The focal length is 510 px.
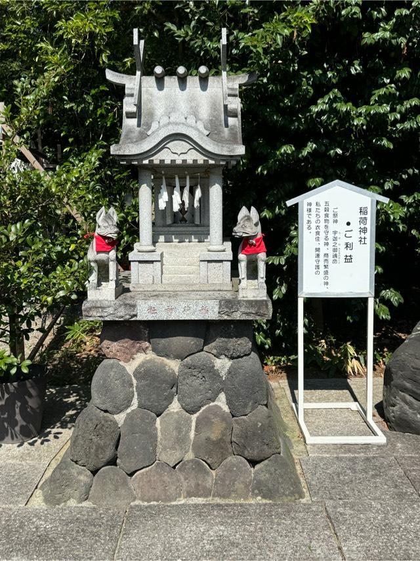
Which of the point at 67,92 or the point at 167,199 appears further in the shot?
the point at 67,92

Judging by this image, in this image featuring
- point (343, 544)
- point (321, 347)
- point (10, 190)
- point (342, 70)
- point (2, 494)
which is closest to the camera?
point (343, 544)

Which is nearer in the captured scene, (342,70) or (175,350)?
(175,350)

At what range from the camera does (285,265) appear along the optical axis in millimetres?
6684

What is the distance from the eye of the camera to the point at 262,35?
570 centimetres

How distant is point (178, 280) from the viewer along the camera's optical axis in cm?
483

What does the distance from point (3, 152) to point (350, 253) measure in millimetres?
3577

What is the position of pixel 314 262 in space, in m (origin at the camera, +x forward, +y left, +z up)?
(5.02, -1.04, 0.18)

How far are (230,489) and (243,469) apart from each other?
0.18 m

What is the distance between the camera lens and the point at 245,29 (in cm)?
640

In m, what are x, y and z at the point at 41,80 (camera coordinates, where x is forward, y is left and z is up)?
(5.92, 1.98, 2.34)

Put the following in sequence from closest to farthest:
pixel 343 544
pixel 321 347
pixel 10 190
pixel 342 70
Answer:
pixel 343 544, pixel 10 190, pixel 342 70, pixel 321 347

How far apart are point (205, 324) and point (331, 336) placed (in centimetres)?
389

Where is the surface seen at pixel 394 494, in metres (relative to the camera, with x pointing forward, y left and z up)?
(4.05, -1.47, -1.71)

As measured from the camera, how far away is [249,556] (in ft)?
11.0

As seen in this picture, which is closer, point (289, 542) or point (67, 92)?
point (289, 542)

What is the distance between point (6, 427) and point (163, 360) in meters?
2.01

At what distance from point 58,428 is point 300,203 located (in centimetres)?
346

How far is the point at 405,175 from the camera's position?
6602mm

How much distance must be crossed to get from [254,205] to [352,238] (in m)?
2.17

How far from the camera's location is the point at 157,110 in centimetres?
470

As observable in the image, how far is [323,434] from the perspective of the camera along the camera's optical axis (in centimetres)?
515

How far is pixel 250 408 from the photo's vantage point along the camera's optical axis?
14.1 feet
